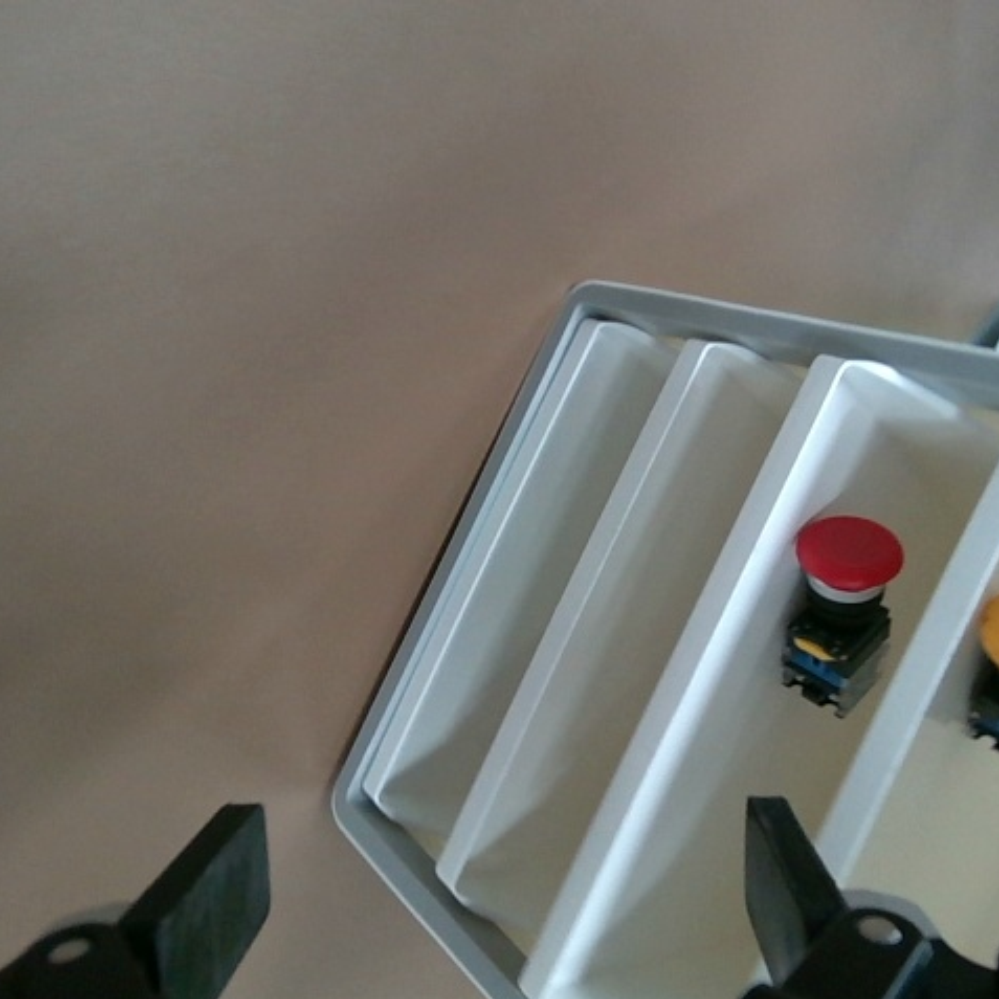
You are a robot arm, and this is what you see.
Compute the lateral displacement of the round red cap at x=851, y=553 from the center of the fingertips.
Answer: Right: 11.9 cm.
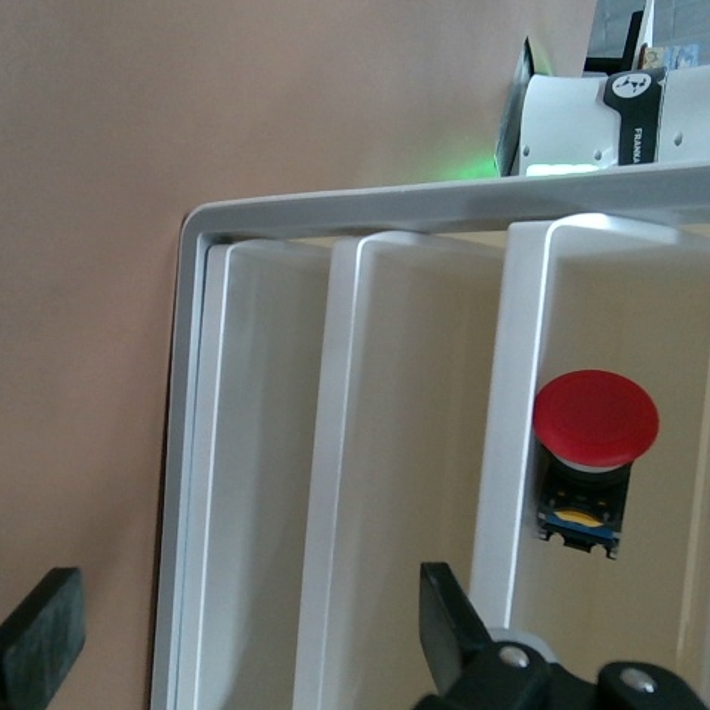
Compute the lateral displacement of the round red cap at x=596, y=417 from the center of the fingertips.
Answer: Right: 11.4 cm.
